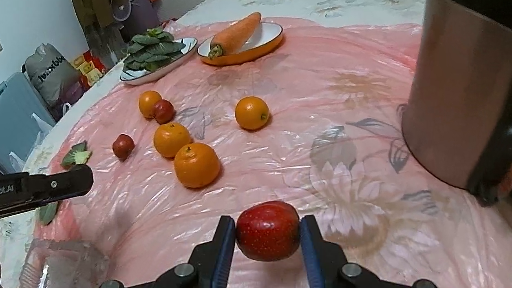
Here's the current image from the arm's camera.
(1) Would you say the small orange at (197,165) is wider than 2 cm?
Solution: Yes
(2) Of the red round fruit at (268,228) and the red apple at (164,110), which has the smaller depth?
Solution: red round fruit
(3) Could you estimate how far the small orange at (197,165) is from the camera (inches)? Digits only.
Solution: 8.7
